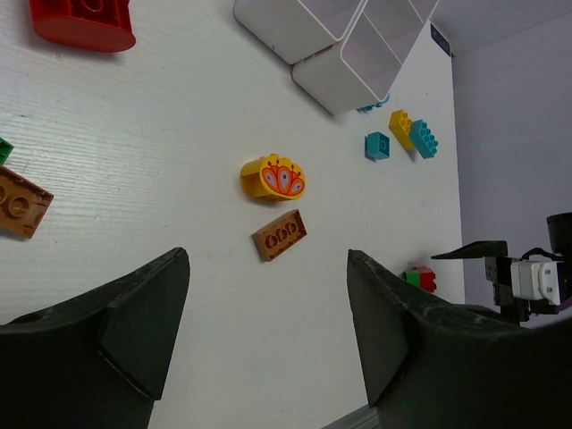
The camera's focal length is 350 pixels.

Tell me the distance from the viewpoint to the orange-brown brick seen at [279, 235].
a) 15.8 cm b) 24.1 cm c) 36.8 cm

c)

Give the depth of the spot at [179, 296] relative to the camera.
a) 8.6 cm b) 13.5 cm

b)

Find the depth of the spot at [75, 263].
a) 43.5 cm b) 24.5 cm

b)

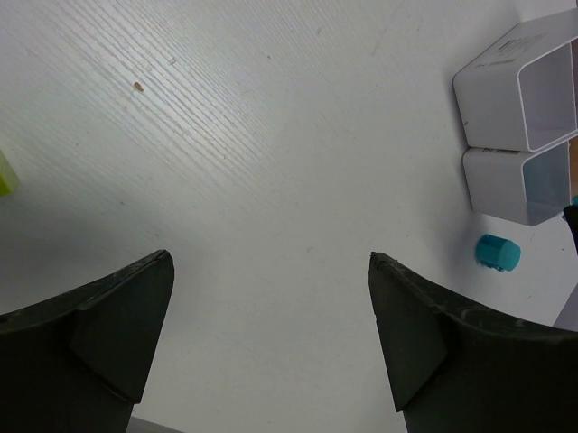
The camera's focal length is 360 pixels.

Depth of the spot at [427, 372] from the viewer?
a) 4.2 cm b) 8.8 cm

b)

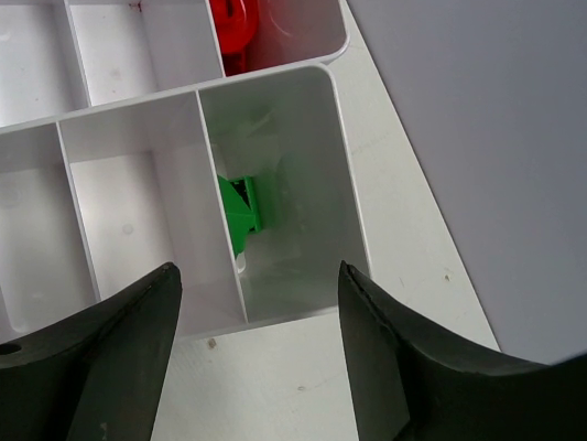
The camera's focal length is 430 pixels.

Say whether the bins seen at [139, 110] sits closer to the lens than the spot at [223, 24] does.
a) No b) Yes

b)

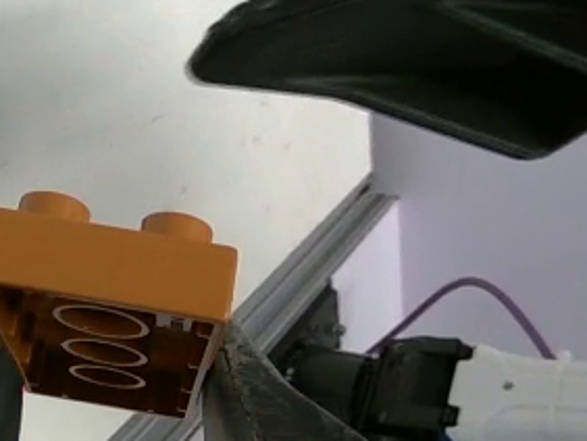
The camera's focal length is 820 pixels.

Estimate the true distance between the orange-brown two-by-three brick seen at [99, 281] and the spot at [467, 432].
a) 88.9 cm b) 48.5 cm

b)

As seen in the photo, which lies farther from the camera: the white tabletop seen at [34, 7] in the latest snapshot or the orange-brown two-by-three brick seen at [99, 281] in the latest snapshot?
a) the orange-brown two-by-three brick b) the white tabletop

b)

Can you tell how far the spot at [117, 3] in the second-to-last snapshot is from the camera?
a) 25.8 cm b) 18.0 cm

a)

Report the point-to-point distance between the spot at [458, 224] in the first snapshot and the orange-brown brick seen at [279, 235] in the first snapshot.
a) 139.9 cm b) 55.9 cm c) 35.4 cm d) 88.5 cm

b)

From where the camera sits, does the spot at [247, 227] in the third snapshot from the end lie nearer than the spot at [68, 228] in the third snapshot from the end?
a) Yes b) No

b)

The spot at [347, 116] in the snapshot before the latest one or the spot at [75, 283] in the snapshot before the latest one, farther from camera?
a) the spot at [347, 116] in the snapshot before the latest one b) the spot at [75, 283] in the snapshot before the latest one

a)

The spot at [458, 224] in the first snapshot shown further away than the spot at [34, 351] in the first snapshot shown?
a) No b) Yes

b)

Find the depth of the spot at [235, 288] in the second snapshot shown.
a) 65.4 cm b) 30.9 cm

b)

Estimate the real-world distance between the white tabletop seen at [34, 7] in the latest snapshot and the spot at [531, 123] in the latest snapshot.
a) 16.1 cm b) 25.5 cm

b)

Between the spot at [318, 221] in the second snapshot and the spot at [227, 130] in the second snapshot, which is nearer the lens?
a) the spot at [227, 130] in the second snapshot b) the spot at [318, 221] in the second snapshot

a)

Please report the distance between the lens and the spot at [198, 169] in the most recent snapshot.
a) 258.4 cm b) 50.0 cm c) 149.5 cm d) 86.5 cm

b)

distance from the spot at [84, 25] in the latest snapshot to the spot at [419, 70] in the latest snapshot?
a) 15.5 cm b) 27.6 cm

b)

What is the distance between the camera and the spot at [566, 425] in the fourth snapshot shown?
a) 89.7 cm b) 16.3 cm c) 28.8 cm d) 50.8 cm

d)

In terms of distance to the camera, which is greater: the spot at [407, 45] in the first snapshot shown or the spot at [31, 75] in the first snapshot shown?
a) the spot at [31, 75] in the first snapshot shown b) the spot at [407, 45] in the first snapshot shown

b)

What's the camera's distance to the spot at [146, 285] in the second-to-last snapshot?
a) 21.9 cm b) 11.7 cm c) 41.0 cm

b)

